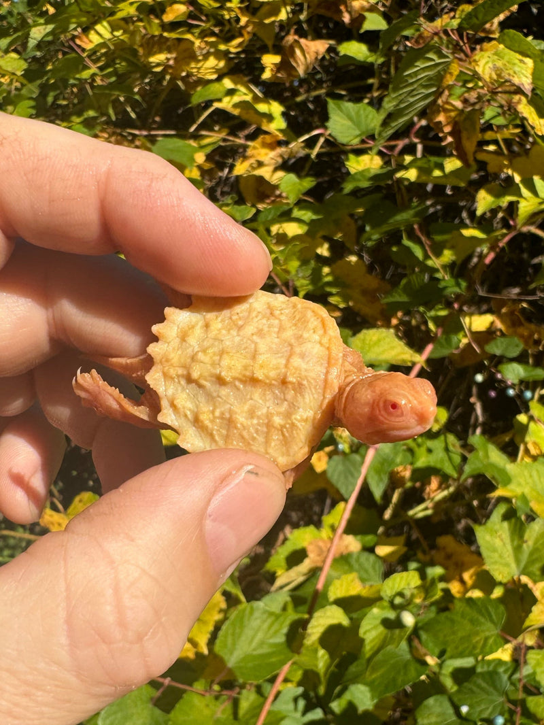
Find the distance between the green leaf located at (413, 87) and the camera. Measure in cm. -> 49.1 cm
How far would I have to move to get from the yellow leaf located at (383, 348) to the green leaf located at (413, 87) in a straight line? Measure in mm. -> 166 mm
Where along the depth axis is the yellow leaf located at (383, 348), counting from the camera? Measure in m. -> 0.498 m
